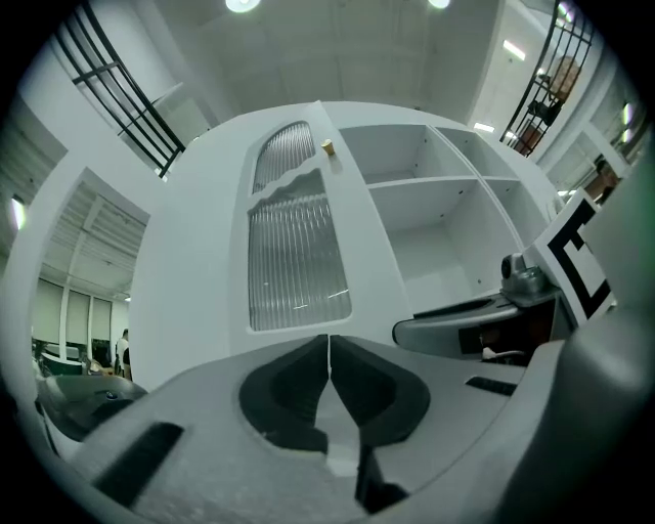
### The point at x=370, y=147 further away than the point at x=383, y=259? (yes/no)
yes

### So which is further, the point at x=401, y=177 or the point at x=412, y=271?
the point at x=401, y=177

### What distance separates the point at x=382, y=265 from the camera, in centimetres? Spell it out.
sixteen centimetres

